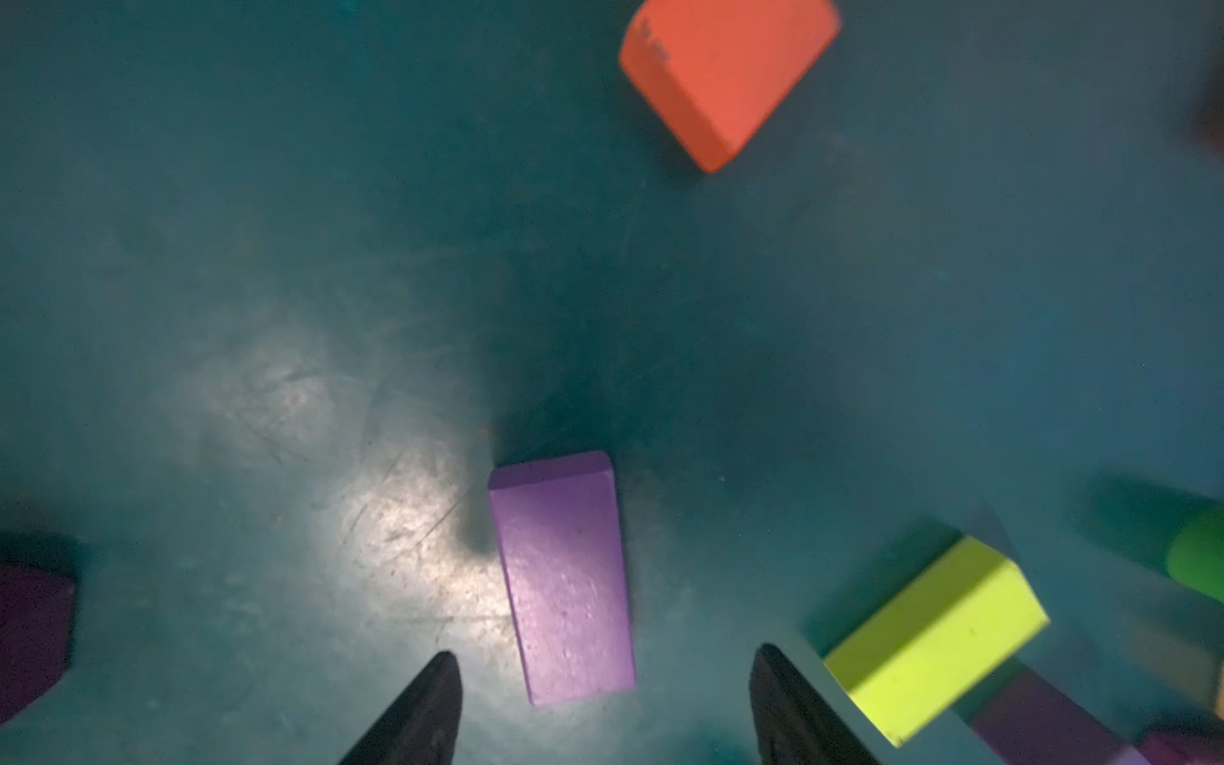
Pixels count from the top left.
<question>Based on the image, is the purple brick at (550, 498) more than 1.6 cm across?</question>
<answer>Yes.</answer>
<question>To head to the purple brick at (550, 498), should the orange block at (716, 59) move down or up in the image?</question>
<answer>Down.</answer>
